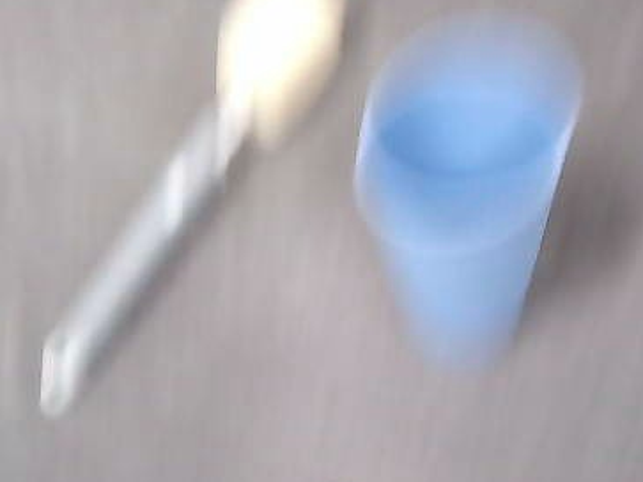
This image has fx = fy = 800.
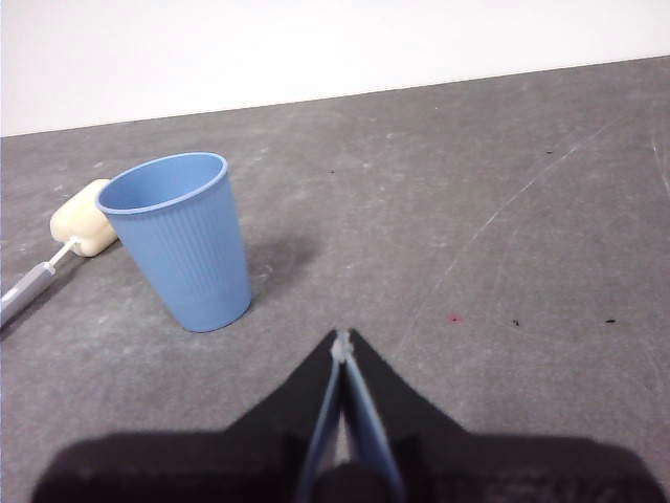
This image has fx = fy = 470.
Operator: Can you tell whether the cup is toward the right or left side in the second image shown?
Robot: left
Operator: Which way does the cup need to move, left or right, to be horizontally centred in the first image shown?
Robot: left
